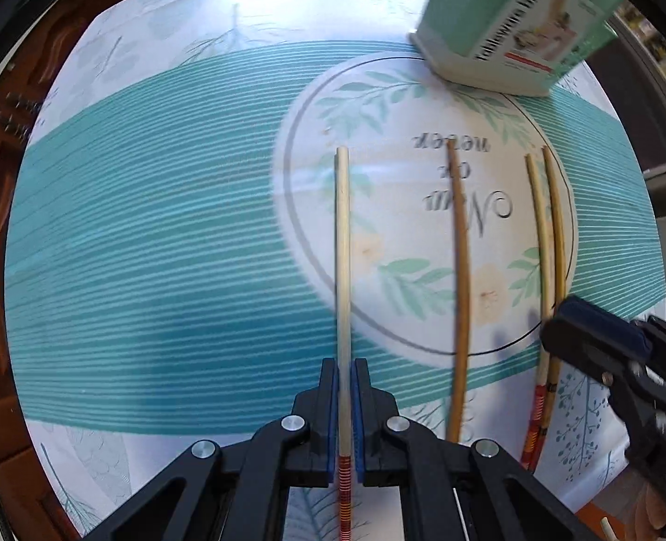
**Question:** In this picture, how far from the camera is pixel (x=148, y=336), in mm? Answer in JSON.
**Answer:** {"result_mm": 121}

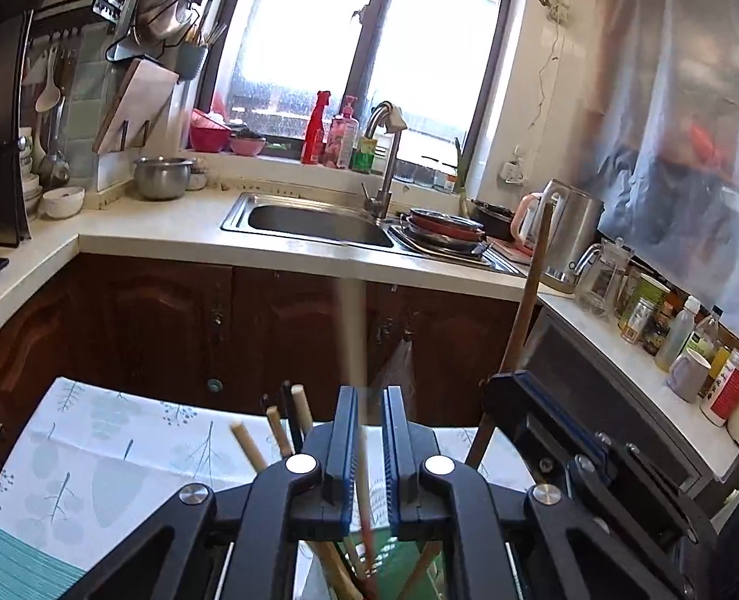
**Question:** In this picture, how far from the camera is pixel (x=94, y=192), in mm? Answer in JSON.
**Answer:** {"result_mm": 616}

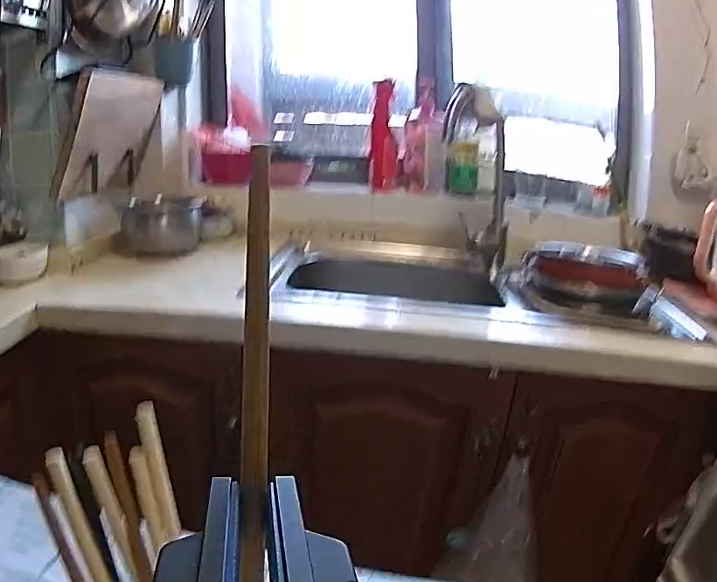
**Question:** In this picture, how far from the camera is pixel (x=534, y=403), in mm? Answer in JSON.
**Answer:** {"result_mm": 675}

